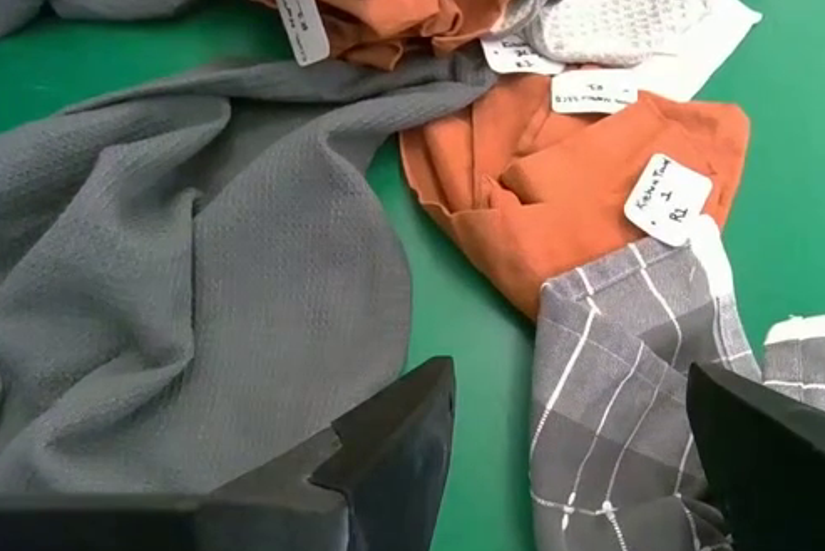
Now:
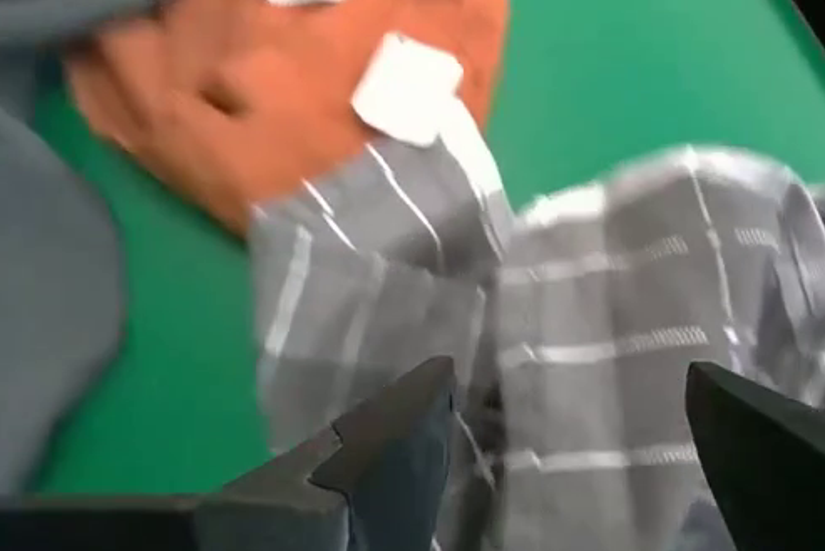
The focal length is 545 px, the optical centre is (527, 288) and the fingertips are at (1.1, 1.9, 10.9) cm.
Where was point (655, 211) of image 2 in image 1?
out of view
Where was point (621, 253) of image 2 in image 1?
out of view
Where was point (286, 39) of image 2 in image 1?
[570, 146]
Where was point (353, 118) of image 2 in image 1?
[621, 219]
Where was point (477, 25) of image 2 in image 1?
[726, 152]
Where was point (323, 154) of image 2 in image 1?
[594, 247]
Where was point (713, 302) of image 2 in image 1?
out of view
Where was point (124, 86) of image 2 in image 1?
[438, 168]
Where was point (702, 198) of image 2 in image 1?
out of view
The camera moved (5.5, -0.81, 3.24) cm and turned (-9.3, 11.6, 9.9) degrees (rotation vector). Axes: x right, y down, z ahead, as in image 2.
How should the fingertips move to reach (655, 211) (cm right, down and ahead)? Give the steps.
Match in image 1: out of view, so can't triangulate
Depth: about 17.3 cm
Right of the camera = (x - centre x) * depth / focal length = (655 - 527) * 17.3 / 545 = 4.1 cm
Down from the camera = (y - centre y) * depth / focal length = (211 - 288) * 17.3 / 545 = -2.4 cm
From the fingertips = (right, down, depth) - fingertips = (4.1, -2.4, 17.3) - (1.1, 1.9, 10.9) = (3.0, -4.3, 6.4) cm
Is that point where the fingertips would close? no
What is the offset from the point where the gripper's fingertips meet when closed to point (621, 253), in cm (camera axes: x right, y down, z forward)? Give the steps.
Match in image 1: out of view, so can't triangulate
Depth: about 16.9 cm
Right of the camera = (x - centre x) * depth / focal length = (621 - 527) * 16.9 / 545 = 2.9 cm
Down from the camera = (y - centre y) * depth / focal length = (253 - 288) * 16.9 / 545 = -1.1 cm
From the fingertips = (right, down, depth) - fingertips = (2.9, -1.1, 16.9) - (1.1, 1.9, 10.9) = (1.8, -3.0, 6.0) cm
Is that point where the fingertips would close? no
